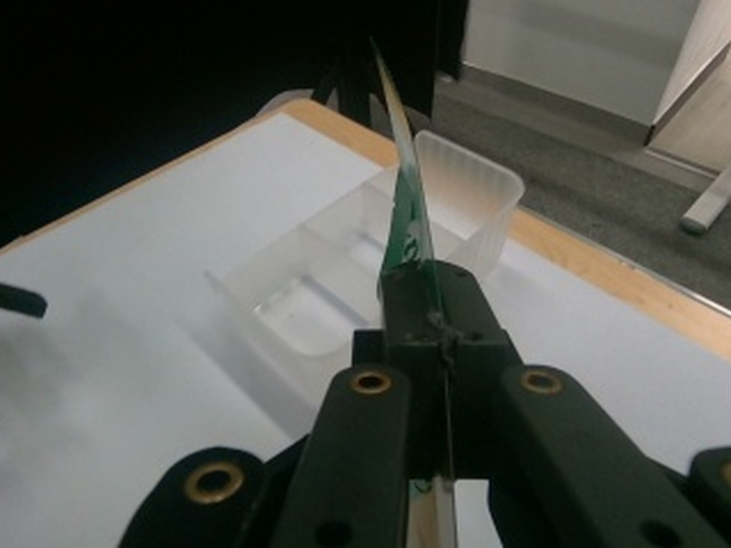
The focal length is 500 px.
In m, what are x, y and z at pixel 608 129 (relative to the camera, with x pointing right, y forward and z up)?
(0.842, 1.683, 0.502)

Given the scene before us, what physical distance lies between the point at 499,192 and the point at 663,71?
1418 millimetres

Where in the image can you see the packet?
[405,199]

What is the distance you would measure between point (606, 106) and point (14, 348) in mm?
1778

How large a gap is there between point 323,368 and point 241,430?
0.099m

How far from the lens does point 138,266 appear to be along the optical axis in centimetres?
49.0

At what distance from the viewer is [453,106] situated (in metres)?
1.870

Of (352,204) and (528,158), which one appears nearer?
(352,204)

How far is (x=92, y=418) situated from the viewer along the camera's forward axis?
15.16 inches

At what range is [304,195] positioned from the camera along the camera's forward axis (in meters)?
0.545

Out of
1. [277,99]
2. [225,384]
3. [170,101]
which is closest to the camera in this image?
[225,384]

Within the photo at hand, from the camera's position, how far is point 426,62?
144.1 cm

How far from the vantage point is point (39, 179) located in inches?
51.71

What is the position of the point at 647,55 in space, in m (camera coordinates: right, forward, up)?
(0.855, 1.467, 0.662)

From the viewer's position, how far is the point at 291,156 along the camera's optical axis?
23.44 inches

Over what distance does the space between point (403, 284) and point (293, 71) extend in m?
1.802

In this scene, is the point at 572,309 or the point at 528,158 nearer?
the point at 572,309

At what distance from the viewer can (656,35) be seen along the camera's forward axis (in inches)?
55.66
